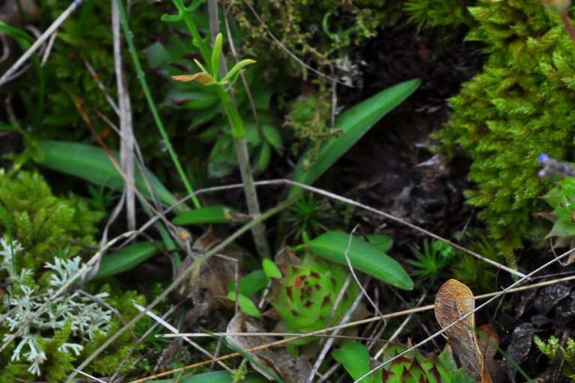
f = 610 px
Question: Distance between the broad green leaf at x=98, y=167 and the succulent rosette at x=310, y=293 please
Answer: 13.8cm.

Question: Distance between the pale dry stick at x=341, y=200 and point x=543, y=105 please
Answer: 8.8cm.

Question: Distance between point x=124, y=168 and point x=337, y=274 please
Answer: 12.2cm.

Question: From this vantage point, how far off is the broad green leaf at x=98, y=167?
Answer: 31.1cm.

Question: Looking at this photo, what's the depth of the succulent rosette at x=310, y=293?
Answer: 24.0cm.

Question: Which one is closer up, the pale dry stick at x=341, y=200 or point x=124, y=168?
Answer: The pale dry stick at x=341, y=200.

Question: For this image, determine the depth of point x=543, y=105.
Answer: 23.4cm.

